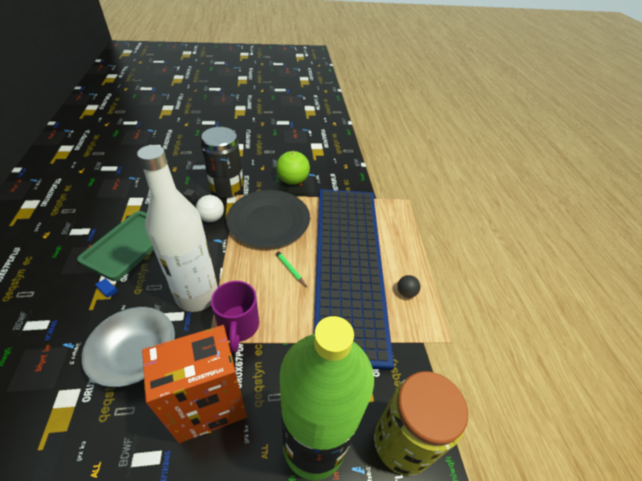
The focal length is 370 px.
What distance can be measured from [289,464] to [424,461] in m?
0.177

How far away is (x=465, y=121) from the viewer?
249.7cm

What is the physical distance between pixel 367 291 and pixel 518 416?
0.887 m

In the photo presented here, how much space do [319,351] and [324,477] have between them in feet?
0.968

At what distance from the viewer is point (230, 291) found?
610 mm

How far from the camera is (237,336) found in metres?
0.588

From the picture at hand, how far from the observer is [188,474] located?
0.477m

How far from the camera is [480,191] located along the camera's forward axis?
1978 mm

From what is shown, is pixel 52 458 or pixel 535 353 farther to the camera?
pixel 535 353

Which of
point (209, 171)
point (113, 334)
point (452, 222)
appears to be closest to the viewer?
point (113, 334)

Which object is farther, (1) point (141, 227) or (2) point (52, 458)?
(1) point (141, 227)

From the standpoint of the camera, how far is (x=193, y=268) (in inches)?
22.19

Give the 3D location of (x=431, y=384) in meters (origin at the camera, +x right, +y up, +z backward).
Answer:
(0.128, -0.167, -0.423)

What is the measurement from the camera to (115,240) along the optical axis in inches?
29.04

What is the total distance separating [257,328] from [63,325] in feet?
1.051

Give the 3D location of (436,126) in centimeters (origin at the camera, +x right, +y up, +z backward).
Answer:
(77.0, 76.0, -242.9)

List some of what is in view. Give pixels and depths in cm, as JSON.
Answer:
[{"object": "bowl", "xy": [124, 345], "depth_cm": 58.6}, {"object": "box", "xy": [193, 384], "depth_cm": 40.0}, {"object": "jar", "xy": [222, 162], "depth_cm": 76.9}, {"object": "bottle", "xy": [176, 236], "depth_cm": 50.5}]

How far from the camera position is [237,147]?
78.0 centimetres
